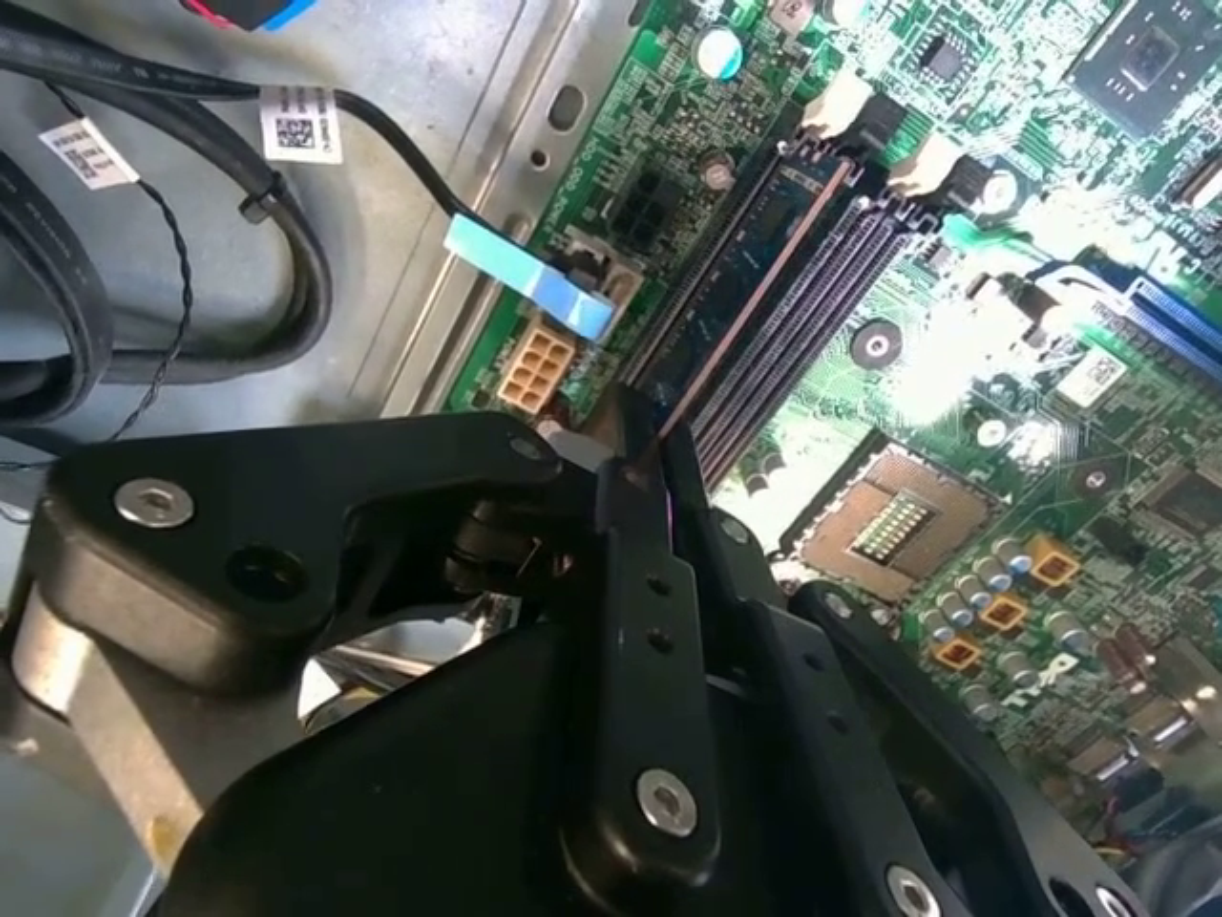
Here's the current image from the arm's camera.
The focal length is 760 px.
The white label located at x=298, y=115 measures 1.3 cm across.
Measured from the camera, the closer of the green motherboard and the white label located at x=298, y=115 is the white label.
